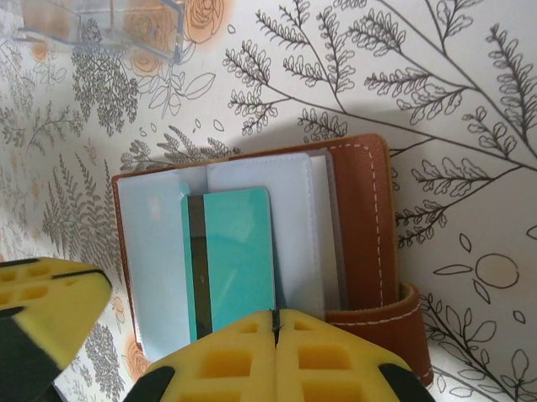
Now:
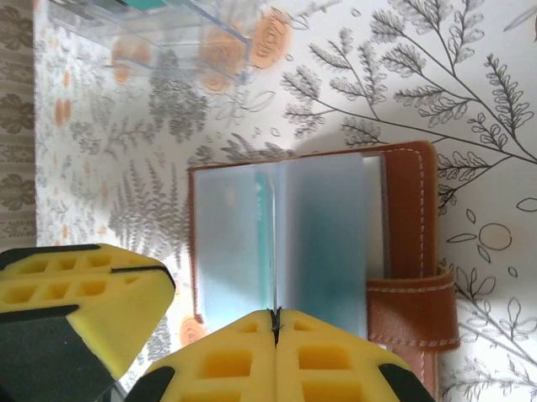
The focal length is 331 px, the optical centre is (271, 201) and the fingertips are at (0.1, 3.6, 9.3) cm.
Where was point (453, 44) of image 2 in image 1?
[443, 9]
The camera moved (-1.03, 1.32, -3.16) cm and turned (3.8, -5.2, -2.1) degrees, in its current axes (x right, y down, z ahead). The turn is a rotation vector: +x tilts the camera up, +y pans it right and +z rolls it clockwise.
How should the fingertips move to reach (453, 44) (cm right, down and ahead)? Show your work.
Same point in image 1: (443, 9)
Lens distortion: small
Corrected for the turn = (443, 9) rotated by (-3.8, 5.2, 2.1) degrees = (483, 35)
Disparity in x = 483 - 453 = 30 px
Pixels from centre = 483 - 271 = 212 px
Depth = (focal length · move right - pixels from centre · move ahead) / disparity = (331 · (-1.03) - 212 · (-3.16)) / 30 = (-340.93 - (-669.92)) / 30 = 328.99 / 30 = 11.0 cm
Right of the camera = (x - centre x) · depth / focal length = (453 - 271) · 11.0 / 331 = 6.0 cm
Down from the camera = (y - centre y) · depth / focal length = (44 - 201) · 11.0 / 331 = -5.2 cm
Offset = (right, down, depth) - fingertips = (6.0, -5.2, 11.0) - (0.1, 3.6, 9.3) = (5.9, -8.8, 1.7) cm
Between the fingers? no
